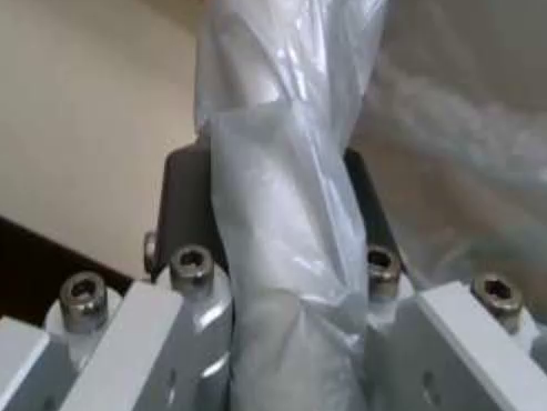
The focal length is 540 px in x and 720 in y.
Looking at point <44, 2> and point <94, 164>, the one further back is point <94, 164>.
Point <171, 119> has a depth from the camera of 0.30 m.
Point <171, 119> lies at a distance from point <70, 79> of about 0.06 m.
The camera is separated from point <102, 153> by 0.30 m.
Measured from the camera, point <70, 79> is 0.28 m away.
